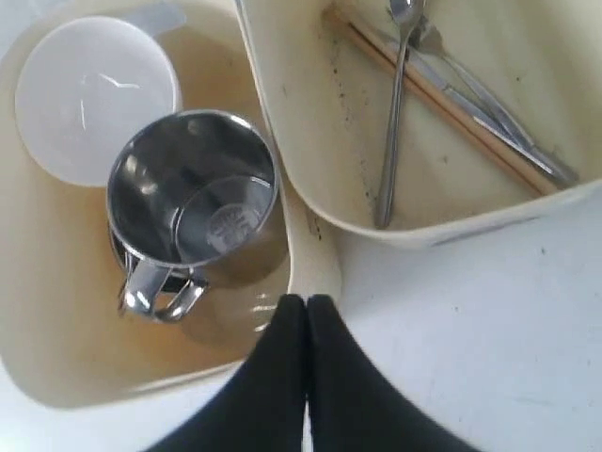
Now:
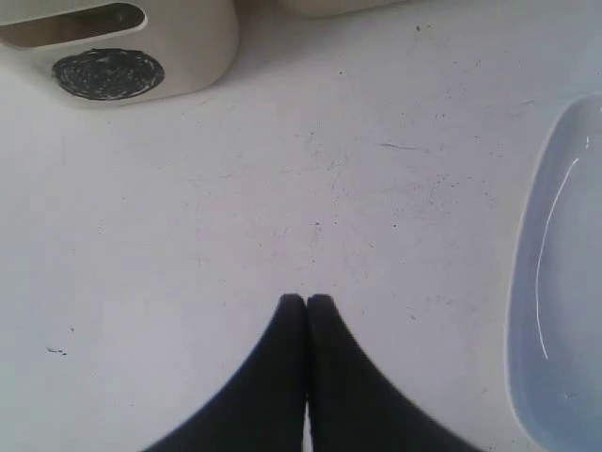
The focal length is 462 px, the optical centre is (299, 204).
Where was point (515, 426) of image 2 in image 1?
out of view
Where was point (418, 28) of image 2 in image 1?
[542, 251]
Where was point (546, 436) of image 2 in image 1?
out of view
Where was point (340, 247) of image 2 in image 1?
out of view
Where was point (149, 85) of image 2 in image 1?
hidden
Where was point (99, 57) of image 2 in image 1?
hidden
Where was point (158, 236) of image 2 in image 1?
out of view
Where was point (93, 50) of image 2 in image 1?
hidden
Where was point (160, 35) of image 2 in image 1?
hidden
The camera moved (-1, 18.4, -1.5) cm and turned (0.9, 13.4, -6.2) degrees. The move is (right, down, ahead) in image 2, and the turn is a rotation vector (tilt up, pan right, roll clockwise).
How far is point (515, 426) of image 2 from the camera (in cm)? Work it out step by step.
In image 1: out of view, so can't triangulate
Depth ≈ 28.5 cm
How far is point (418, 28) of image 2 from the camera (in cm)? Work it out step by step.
In image 1: (542, 251)
Lens distortion: small
Corrected for the turn = (542, 251) rotated by (-0.9, -13.4, 6.2) degrees = (412, 272)
Parallax in y = 272 − 28 = 244 px
Pixels from centre = 272 − 204 = 68 px
Depth = (focal length × move down − pixels from centre × move ahead) / parallax = (462 × 18.4 − 68 × (-1.5)) / 244 = (8500.8 − (-102)) / 244 = 8602.8 / 244 = 35.3 cm
